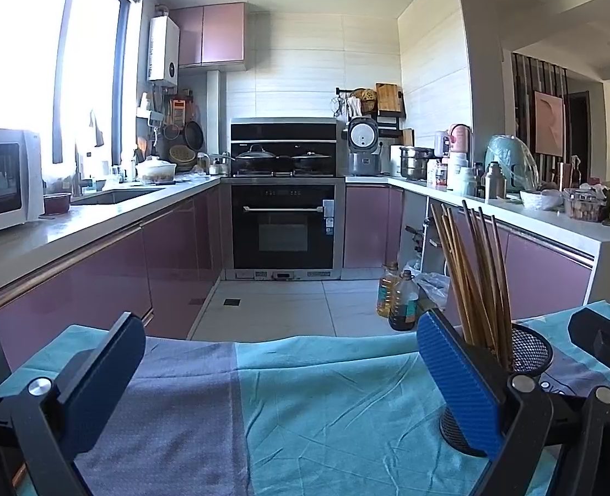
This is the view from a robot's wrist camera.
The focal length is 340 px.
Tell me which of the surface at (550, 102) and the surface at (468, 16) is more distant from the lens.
the surface at (550, 102)

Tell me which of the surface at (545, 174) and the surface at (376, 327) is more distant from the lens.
the surface at (545, 174)

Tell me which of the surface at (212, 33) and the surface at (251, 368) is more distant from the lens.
the surface at (212, 33)

